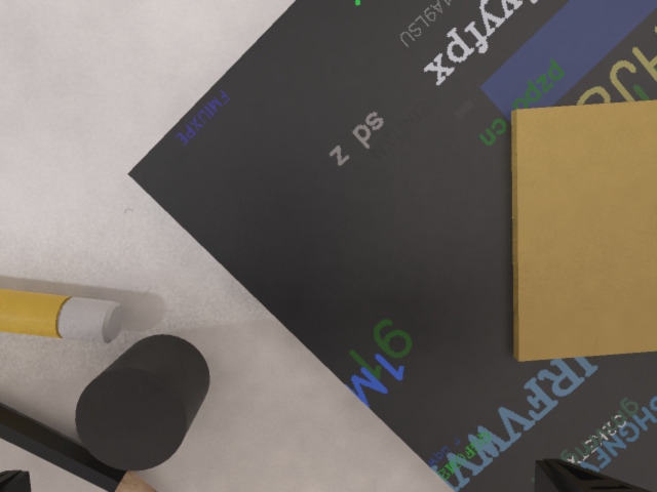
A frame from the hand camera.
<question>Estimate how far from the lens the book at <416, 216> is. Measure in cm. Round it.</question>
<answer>Somewhere near 12 cm.</answer>
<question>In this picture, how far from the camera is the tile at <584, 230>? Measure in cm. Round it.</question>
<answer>I'd say 12 cm.</answer>
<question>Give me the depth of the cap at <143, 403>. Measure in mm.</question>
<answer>Approximately 111 mm.</answer>
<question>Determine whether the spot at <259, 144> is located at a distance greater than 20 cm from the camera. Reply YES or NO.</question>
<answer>NO.</answer>
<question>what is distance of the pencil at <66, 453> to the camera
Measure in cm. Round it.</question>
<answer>Estimated at 13 cm.</answer>
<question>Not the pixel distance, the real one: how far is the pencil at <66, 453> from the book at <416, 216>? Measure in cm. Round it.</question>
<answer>The distance is about 12 cm.</answer>
